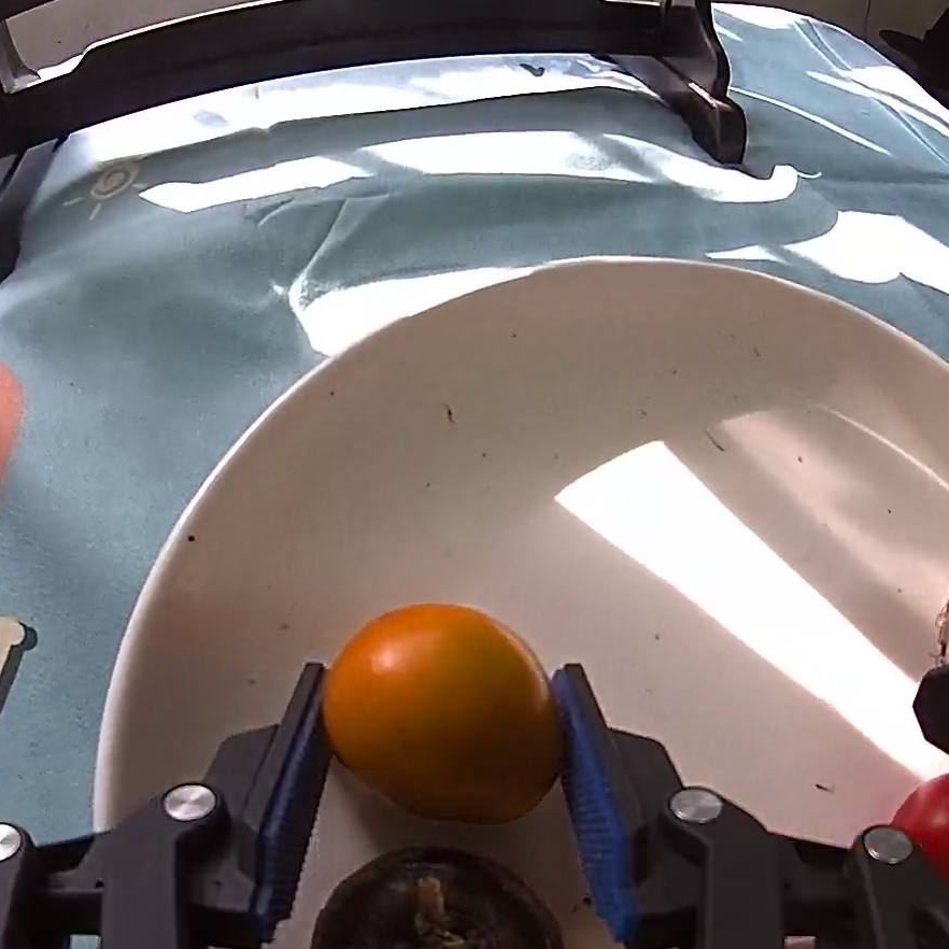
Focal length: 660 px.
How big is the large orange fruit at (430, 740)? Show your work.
True size ≈ 3.4 cm
Edges: (391, 800), (505, 629)
Size in pixels = √((505 - 391)² + (800 - 629)²) = 206 px
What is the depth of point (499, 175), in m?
0.23
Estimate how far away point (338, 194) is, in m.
0.22
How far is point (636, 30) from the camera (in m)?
0.26
